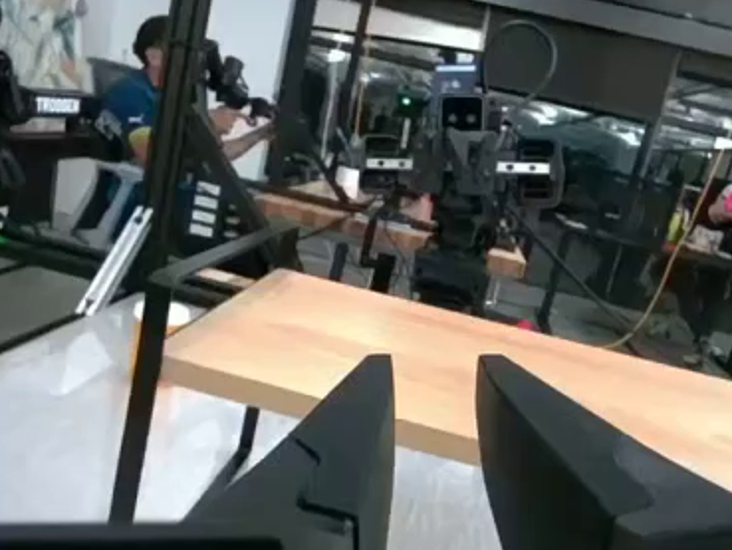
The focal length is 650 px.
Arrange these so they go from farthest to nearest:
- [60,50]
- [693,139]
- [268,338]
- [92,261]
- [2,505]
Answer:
[693,139]
[60,50]
[92,261]
[2,505]
[268,338]

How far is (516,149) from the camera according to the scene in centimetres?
60.3

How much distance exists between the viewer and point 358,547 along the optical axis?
2.57 inches

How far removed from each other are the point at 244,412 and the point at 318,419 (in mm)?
495

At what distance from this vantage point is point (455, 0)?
4460 mm

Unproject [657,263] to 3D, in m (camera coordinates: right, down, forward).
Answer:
(1.990, -0.082, 4.308)

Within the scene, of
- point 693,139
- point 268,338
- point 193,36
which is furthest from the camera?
point 693,139

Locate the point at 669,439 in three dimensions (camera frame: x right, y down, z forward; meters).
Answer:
(0.139, 0.075, 0.288)

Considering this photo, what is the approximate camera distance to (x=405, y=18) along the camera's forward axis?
4.528 meters

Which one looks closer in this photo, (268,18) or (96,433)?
(96,433)

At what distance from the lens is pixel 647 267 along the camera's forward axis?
4.323 metres

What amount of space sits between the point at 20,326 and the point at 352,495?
2.214 ft

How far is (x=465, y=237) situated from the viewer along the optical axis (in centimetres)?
73.8

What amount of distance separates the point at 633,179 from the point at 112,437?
4470 mm

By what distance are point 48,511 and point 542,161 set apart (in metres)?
0.476

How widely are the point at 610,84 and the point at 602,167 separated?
0.562 m

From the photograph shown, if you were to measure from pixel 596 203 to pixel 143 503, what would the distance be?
4.444m

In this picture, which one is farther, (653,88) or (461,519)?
(653,88)

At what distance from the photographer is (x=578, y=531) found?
6.4 centimetres

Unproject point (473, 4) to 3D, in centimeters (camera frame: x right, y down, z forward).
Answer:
(74.9, -187.4, 444.6)

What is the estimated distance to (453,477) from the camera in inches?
20.11

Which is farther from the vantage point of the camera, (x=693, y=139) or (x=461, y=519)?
(x=693, y=139)

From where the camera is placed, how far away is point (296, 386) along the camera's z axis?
26.2 cm
